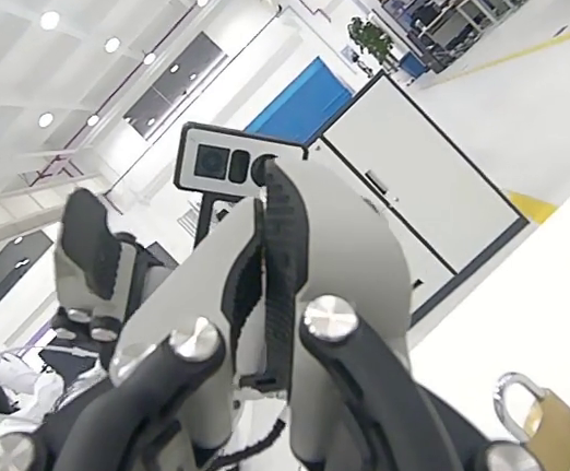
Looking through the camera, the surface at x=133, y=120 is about 6.3 m away.
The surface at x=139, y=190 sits 6.2 m from the camera.
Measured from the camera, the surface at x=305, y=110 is 2.0 m away.
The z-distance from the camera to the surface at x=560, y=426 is 0.3 m.
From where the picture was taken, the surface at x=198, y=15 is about 6.1 m away.
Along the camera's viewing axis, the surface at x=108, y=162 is 6.3 m out.
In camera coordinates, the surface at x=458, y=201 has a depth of 2.0 m.
